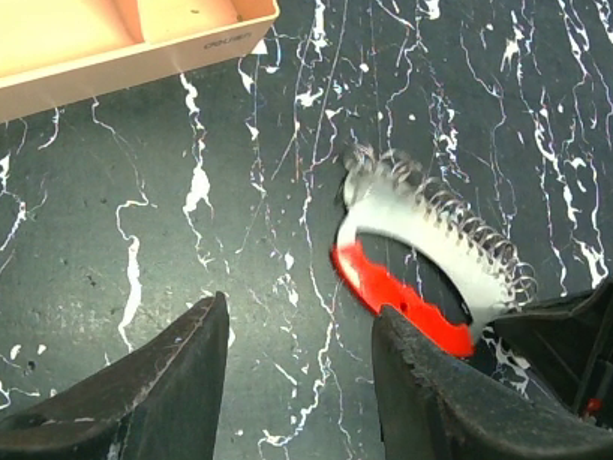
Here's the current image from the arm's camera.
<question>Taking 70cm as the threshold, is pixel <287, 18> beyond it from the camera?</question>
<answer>no</answer>
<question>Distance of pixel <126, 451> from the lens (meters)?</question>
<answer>0.066m</answer>
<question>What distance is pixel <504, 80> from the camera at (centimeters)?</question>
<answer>46.8cm</answer>
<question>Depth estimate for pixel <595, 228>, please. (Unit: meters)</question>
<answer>0.473m</answer>
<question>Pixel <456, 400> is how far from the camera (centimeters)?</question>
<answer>8.1cm</answer>
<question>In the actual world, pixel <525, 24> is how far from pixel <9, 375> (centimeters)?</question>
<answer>46.1cm</answer>
